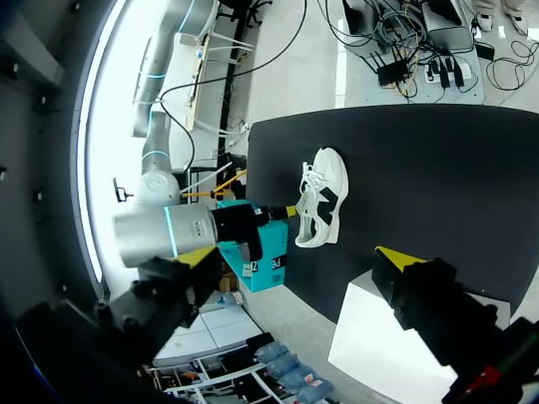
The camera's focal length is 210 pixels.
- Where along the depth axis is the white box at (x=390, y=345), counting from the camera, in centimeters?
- ~29 cm
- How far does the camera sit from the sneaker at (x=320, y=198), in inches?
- ~22 in
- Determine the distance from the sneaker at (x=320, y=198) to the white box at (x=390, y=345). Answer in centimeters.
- ~41 cm
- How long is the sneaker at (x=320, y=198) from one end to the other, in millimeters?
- ~283 mm
